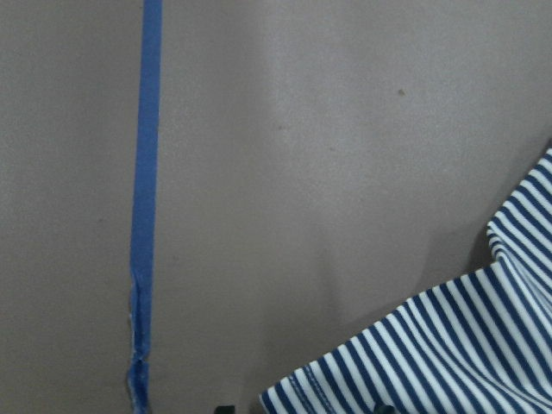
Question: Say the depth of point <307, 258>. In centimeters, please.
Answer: Depth: 17.8 centimeters.

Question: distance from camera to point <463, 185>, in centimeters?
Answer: Maybe 18.8 centimeters.

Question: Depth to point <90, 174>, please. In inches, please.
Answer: It's about 7.3 inches away.

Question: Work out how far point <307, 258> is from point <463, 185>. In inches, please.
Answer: Estimated: 3.2 inches.

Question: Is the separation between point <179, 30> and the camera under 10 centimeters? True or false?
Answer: False

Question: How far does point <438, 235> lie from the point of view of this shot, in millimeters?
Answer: It's 182 millimeters away.

